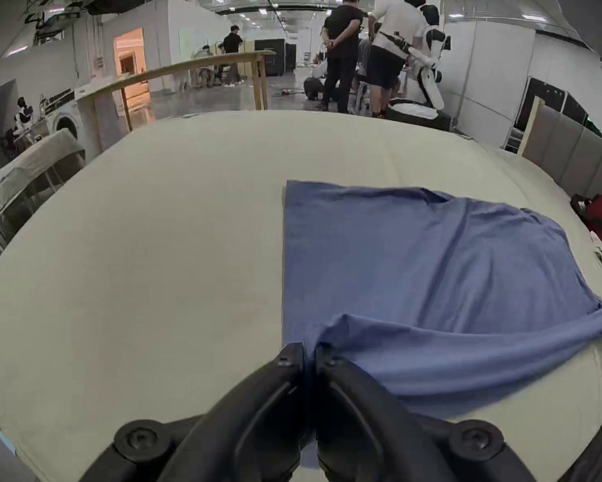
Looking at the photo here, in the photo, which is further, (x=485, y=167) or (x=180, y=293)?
(x=485, y=167)

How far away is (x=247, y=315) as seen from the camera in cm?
22.0

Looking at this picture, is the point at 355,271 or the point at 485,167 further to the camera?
the point at 485,167

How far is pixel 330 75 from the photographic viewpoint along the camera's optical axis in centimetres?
225.5

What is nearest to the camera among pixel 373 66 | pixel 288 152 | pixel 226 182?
pixel 226 182

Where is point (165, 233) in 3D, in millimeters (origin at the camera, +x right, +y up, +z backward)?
(-203, 12, -309)

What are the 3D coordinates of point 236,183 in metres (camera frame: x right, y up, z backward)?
(-0.119, 0.106, -0.409)

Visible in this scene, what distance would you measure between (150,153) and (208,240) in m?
0.49

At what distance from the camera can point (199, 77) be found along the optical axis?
4.96m

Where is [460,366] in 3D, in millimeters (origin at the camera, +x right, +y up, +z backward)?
(127, -100, -138)

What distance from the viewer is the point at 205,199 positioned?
0.37 m

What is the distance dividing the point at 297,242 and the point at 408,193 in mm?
222

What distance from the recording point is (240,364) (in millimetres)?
183

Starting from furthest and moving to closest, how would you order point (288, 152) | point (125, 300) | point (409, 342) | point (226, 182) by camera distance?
1. point (288, 152)
2. point (226, 182)
3. point (125, 300)
4. point (409, 342)

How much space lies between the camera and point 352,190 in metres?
0.37

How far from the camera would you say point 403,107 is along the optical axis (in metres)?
2.01

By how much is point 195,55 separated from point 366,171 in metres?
7.69

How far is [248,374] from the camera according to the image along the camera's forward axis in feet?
0.58

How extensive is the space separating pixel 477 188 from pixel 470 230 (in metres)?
0.22

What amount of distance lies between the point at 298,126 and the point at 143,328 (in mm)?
693

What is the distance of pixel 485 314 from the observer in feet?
0.69

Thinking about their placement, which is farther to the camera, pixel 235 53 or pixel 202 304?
pixel 235 53

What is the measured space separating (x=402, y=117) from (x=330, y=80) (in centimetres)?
98.0
